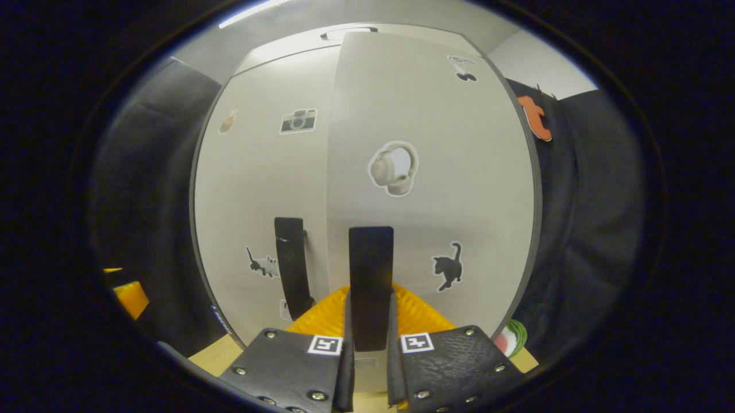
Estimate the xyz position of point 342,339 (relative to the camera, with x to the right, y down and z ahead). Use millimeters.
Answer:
(-12, 69, 66)

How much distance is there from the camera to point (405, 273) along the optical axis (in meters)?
0.174

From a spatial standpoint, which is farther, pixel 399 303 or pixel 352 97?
pixel 352 97

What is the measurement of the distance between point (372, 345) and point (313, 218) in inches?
5.91

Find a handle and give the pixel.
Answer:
[291, 264]

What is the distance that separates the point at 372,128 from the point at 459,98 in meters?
0.120

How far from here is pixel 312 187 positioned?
18.2 centimetres

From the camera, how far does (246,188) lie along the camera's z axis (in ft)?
0.607

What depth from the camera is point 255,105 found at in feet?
0.591

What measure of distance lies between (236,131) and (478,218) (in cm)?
32.8

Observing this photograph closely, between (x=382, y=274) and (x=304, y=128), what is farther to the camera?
(x=304, y=128)

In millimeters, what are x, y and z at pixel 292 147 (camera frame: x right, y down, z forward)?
(-85, -80, 181)

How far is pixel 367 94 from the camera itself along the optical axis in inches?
6.55

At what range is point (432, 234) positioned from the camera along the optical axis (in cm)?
17.1

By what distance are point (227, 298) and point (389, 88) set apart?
0.407 metres

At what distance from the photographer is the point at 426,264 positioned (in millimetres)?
173

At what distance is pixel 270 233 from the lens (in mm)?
186
